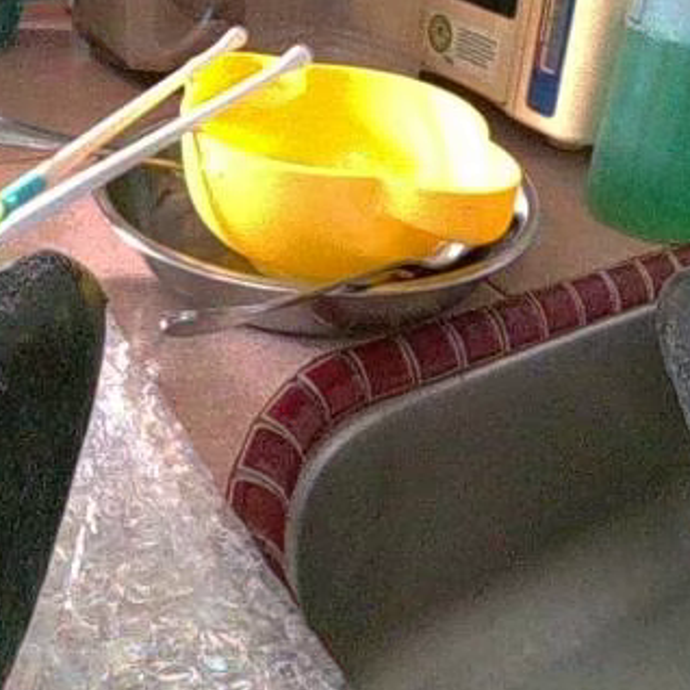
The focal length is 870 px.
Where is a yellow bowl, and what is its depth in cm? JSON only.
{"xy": [391, 192], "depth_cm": 26.3}
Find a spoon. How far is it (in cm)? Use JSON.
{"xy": [198, 320], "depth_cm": 28.5}
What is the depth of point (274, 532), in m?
0.226
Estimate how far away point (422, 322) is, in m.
0.294
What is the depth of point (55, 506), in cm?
8.2
